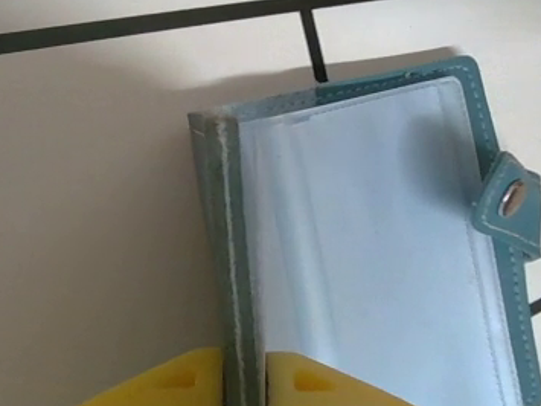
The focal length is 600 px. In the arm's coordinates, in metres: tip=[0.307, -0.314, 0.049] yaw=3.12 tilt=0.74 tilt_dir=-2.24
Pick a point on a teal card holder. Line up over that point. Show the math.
Teal card holder: pixel (378, 254)
Going straight down, the gripper lands at: (157, 342)
Gap right in the picture: about 0.052 m
Gap up in the picture: about 0.017 m
Picture right, in the arm's axes = (cos(yaw), sin(yaw)) = (cos(3.12), sin(3.12)) = (-1.000, 0.022)
Picture up, in the arm's axes = (-sin(yaw), cos(yaw)) = (-0.022, -1.000)
Move = gap right * picture right + gap up * picture up = 0.052 * (-1.000, 0.022) + 0.017 * (-0.022, -1.000) = (-0.052, -0.016) m
Target = tip + move = (0.307, -0.314) + (-0.052, -0.016) = (0.255, -0.330) m
Distance to move = sqrt((-0.052)^2 + (-0.016)^2) = 0.054 m
Already lined up (within 0.02 m)? 0.054 >= 0.02, so no
